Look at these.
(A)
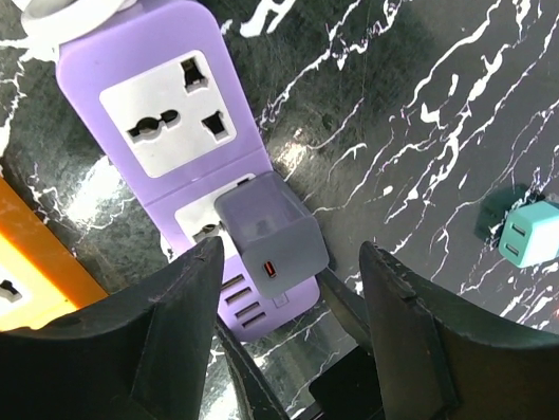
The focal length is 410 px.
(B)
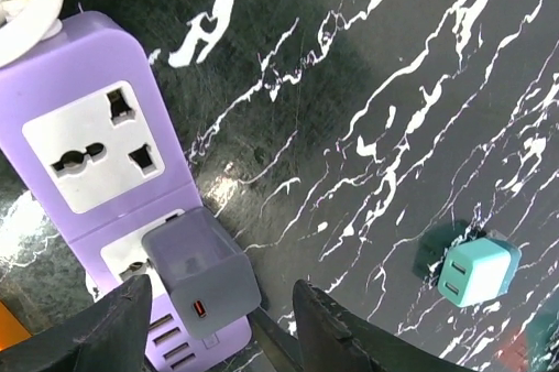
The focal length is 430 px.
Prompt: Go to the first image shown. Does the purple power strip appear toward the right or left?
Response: Left.

